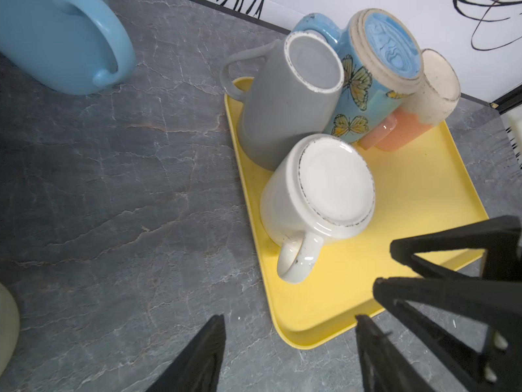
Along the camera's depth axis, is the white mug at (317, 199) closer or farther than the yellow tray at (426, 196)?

closer

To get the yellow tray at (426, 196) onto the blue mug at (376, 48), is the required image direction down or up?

up

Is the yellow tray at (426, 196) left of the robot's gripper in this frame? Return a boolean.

false

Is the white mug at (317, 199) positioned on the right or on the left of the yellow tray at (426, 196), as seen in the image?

left

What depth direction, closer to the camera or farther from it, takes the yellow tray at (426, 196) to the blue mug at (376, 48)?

closer

